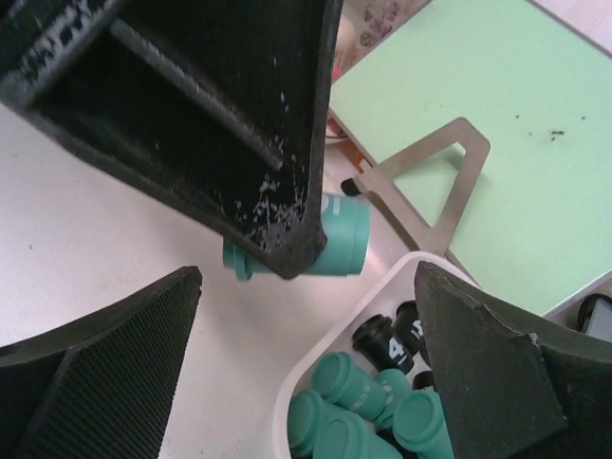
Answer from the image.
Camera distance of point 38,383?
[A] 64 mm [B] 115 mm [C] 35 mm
A
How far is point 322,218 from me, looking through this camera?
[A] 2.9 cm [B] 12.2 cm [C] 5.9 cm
B
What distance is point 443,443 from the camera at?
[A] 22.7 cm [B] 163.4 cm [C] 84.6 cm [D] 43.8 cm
A
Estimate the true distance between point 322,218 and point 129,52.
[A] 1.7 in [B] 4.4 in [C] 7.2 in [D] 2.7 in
D
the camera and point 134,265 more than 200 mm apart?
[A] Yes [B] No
A
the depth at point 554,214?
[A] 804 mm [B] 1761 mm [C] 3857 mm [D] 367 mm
D
